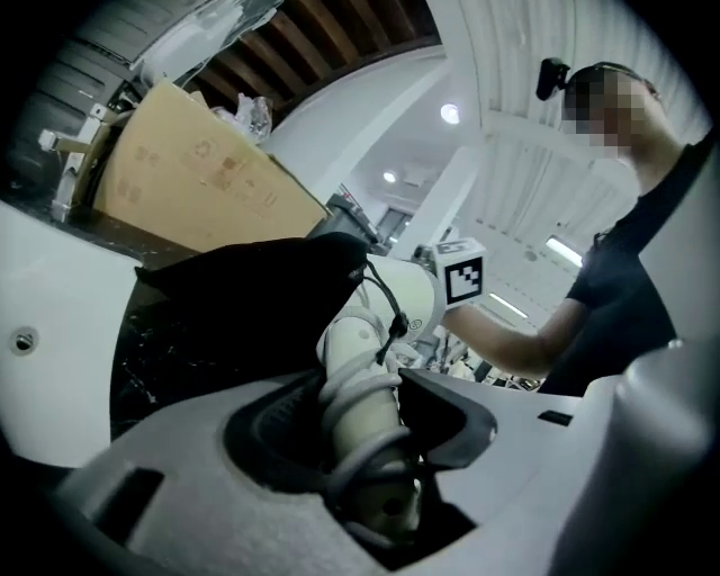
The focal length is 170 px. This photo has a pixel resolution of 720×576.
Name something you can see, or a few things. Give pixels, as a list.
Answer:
- hair dryer (419, 295)

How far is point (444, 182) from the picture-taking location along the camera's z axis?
51.09 inches

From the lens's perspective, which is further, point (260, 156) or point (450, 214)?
point (450, 214)

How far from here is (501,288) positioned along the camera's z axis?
3231mm

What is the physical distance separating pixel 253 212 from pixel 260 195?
43 mm

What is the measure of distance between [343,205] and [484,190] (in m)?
2.11

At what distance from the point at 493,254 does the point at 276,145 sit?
12.177 feet

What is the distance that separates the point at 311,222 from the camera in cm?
46.6

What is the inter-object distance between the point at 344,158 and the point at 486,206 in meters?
2.39

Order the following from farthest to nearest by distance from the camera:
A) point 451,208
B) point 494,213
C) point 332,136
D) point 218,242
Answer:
point 494,213 > point 451,208 > point 332,136 > point 218,242

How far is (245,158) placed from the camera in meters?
0.26

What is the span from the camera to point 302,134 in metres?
0.97

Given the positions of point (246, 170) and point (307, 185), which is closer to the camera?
point (246, 170)

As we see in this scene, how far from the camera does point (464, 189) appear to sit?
1.24 meters

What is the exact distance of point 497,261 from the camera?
276.1cm

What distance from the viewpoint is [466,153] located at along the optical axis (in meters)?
1.26

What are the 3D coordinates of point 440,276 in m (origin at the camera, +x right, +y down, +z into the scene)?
(0.094, -0.011, 0.184)

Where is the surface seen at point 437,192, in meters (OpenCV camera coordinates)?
(0.691, -0.821, 1.311)
